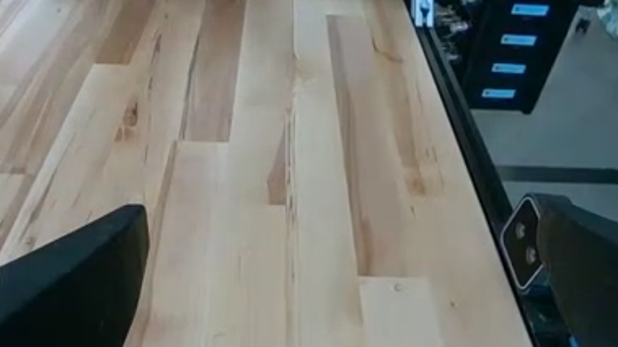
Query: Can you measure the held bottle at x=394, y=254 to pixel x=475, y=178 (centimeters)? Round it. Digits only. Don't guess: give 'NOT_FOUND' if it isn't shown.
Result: NOT_FOUND
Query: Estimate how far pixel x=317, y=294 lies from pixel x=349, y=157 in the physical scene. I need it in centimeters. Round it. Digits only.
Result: 13
